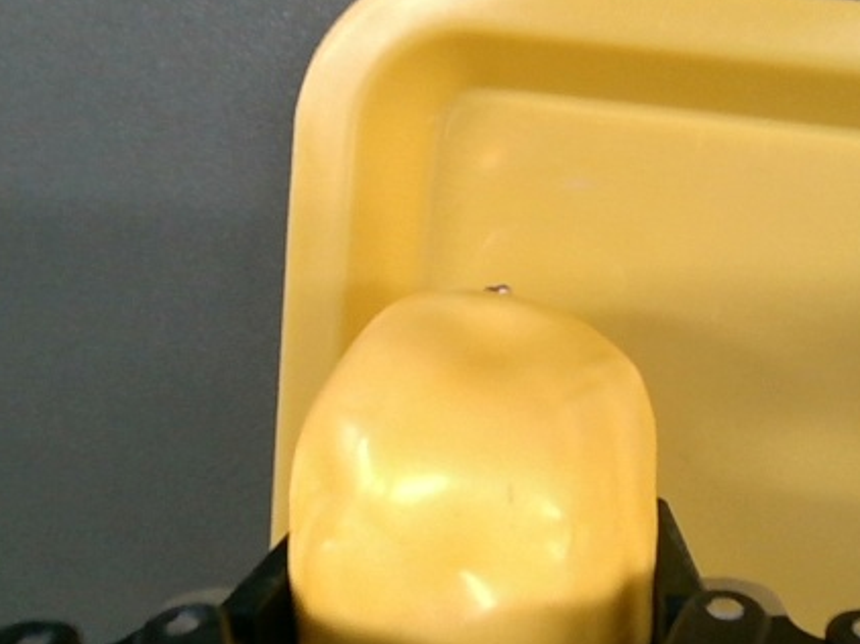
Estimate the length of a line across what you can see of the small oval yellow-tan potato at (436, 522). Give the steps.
True span ≈ 5.8 cm
Edge pixels: (292, 521), (654, 525)
Span in the image = √((654 − 292)² + (525 − 521)²) = 362 px
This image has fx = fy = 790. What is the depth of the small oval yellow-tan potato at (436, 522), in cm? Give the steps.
Distance = focal length × true span ÷ span in the image = 790 × 5.8 ÷ 362 = 12.7 cm
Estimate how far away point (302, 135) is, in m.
0.17
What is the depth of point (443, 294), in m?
0.15
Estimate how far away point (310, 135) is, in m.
0.17
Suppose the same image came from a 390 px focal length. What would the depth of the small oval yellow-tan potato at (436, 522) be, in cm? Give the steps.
Distance = focal length × true span ÷ span in the image = 390 × 5.8 ÷ 362 = 6.2 cm
